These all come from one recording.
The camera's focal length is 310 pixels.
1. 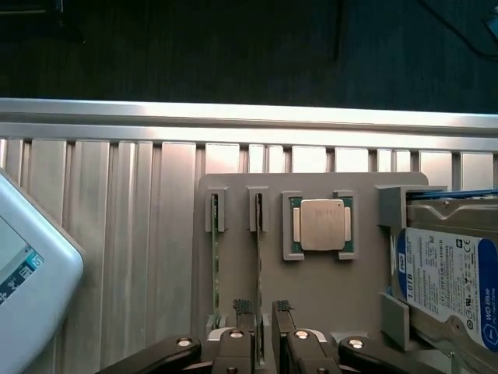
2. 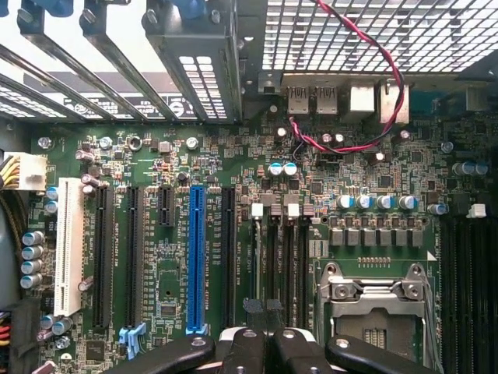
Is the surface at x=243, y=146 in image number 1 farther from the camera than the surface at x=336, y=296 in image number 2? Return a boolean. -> true
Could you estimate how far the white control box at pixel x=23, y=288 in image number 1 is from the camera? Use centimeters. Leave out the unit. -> 23.6
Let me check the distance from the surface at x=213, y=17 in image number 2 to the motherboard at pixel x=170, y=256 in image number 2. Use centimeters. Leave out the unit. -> 15.1
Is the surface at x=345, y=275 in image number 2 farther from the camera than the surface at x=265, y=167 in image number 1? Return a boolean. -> false
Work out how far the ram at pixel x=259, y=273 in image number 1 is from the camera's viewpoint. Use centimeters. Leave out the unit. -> 25.1
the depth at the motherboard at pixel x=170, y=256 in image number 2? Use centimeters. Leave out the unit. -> 20.3
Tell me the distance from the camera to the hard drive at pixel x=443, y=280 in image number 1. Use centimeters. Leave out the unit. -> 19.6
